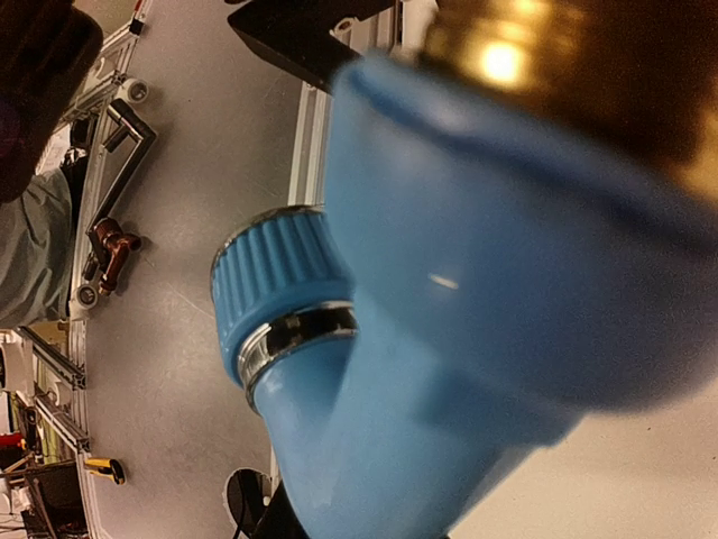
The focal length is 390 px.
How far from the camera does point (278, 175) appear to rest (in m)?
0.359

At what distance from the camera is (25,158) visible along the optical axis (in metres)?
0.068

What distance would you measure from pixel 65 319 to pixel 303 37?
104.3 cm

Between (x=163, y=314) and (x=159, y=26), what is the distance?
1.676 feet

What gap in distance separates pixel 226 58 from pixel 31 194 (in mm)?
705

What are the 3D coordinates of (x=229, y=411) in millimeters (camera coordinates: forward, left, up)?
(365, 124, -143)

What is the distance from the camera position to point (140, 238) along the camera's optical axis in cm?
46.7

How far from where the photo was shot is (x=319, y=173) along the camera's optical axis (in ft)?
1.080

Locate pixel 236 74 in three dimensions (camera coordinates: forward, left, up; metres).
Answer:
(0.409, 0.137, 0.235)

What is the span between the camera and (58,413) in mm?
574

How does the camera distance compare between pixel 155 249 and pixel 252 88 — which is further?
pixel 155 249

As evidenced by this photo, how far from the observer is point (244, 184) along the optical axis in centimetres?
38.0

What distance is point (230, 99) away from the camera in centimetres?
40.7

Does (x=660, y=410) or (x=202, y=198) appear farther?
(x=202, y=198)

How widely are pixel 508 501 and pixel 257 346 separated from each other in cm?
26.6

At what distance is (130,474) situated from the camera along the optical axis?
459 mm

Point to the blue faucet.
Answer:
(449, 337)

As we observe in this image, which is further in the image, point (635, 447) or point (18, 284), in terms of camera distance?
point (18, 284)
